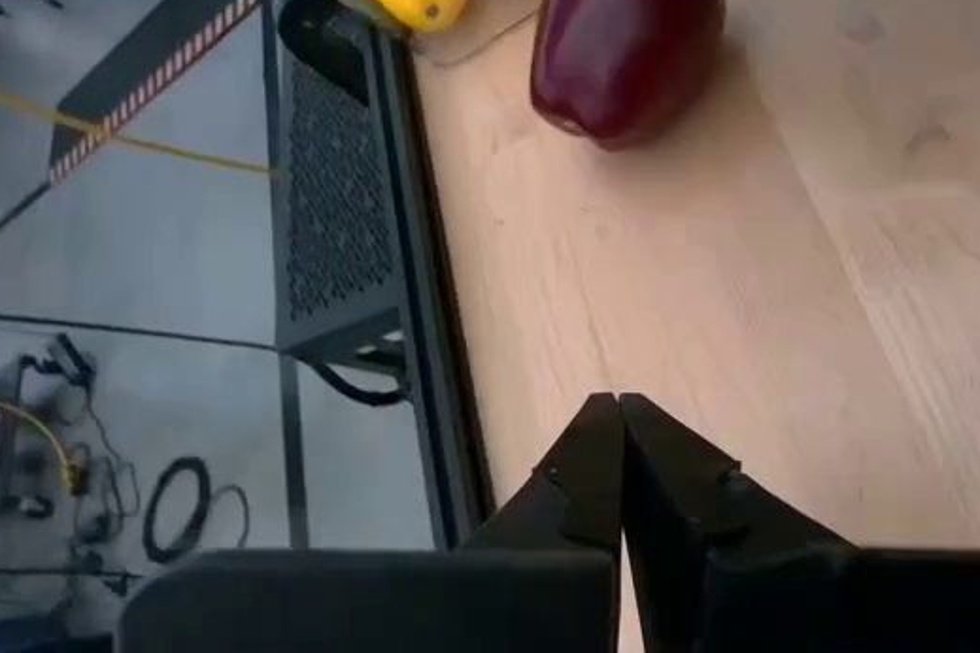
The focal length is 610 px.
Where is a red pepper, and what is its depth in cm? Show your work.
Pixel: (629, 31)
Opposite edges: (533, 61), (714, 61)
Apparent size = 714 - 533 = 181 px
Real size ~ 6.9 cm
Distance from the camera = focal length * real size / apparent size = 610 * 6.9 / 181 = 23.3 cm
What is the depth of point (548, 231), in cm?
27.5
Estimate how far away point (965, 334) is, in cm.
18.7
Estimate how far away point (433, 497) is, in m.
0.245
